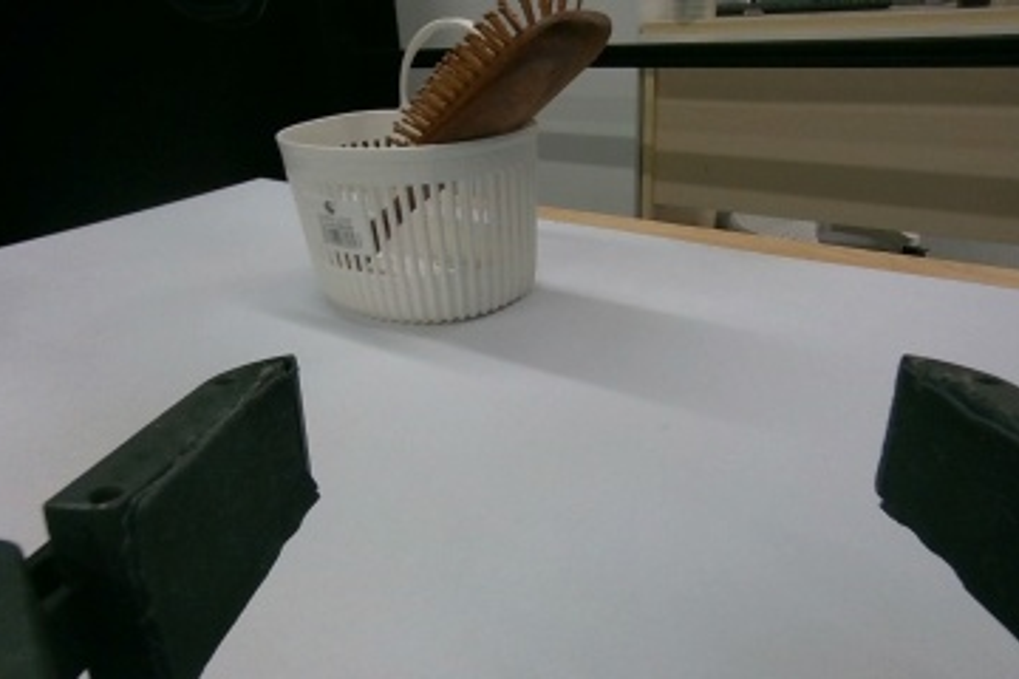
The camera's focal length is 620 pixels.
Estimate depth: the basket. Give it in cm. Digits only. Answer: 31.8
is the basket thinner than 20 centimeters across Answer: yes
What is the distance between the camera and the brown wooden hairbrush? Give it in cm. Digits only. Answer: 26.6
